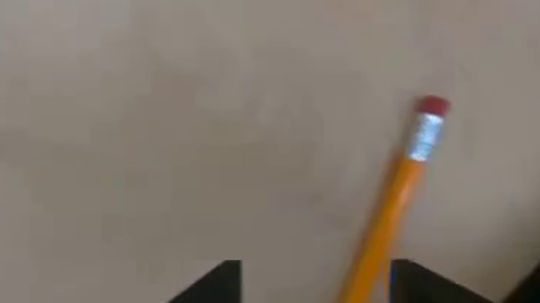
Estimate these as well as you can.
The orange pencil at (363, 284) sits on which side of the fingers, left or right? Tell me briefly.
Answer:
Confirmed: right.
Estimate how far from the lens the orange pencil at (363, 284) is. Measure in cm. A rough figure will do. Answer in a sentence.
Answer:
The depth is 16 cm.
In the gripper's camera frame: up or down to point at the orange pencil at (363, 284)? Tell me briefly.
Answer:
Down, toward the orange pencil at (363, 284).
